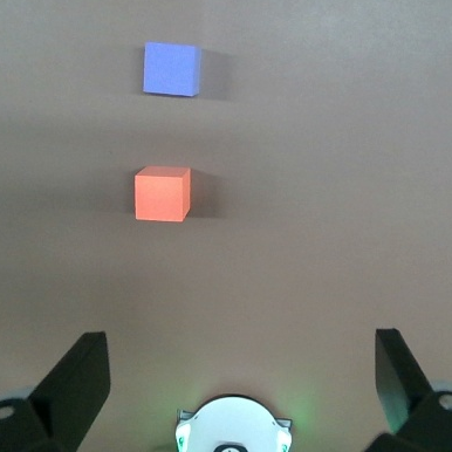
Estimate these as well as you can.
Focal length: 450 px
the blue block at (171, 64) L-R distance from jaws: 10.7 cm to the left
the orange block at (161, 187) L-R distance from jaws: 12.8 cm to the left
forward gap from fingertips along the tool axis to the orange block at (161, 187): 42.2 cm
Cam view up-or-down from the gripper's centerline for the blue block at (171, 64): Up
viewer distance to the blue block at (171, 64): 54.5 cm
